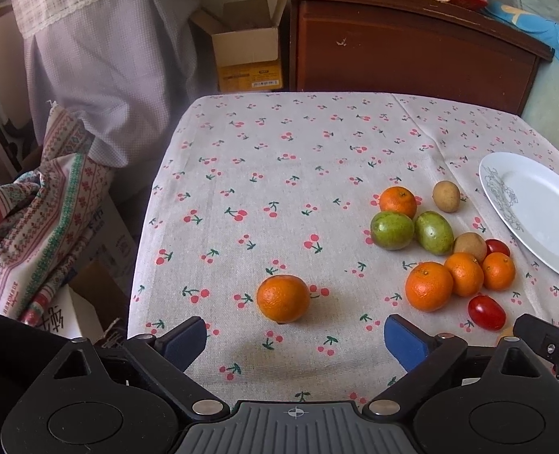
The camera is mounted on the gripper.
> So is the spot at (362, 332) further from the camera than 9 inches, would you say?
no
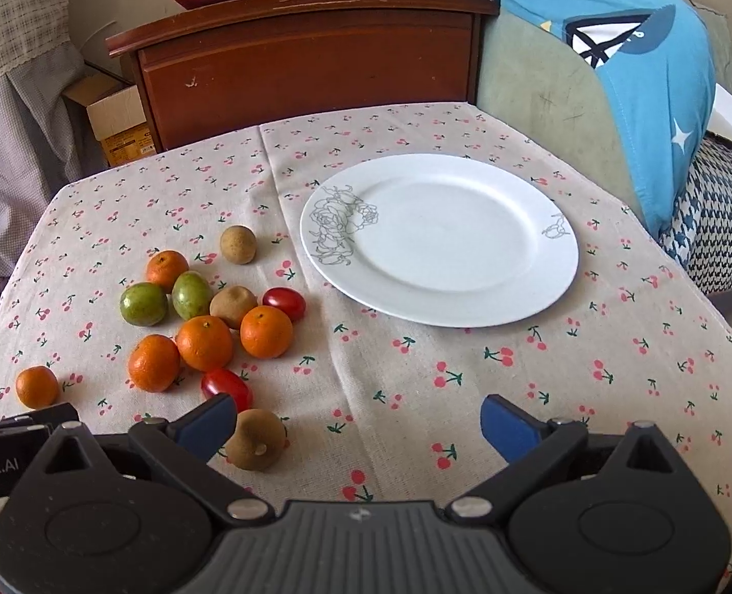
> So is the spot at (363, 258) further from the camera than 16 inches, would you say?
no
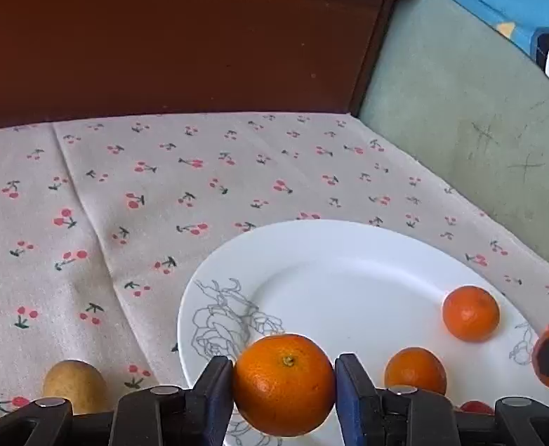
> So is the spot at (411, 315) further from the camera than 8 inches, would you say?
yes
